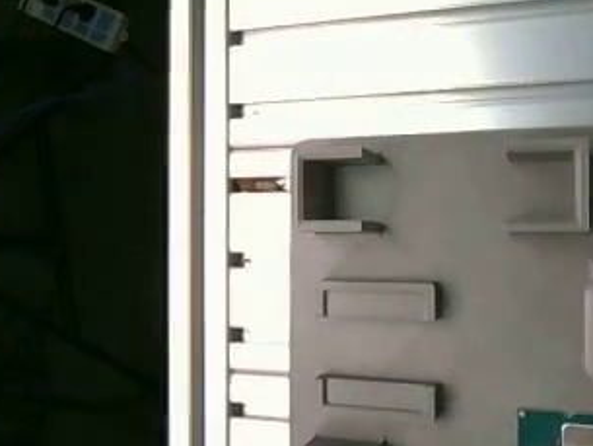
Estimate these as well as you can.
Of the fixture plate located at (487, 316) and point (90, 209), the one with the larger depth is point (90, 209).
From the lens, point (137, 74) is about 1241 mm away.
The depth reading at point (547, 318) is 324 mm.
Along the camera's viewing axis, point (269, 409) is 376 mm out.
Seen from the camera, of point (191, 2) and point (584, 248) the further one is point (191, 2).
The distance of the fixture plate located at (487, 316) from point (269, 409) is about 116 mm.
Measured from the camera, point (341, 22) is 361 mm away.
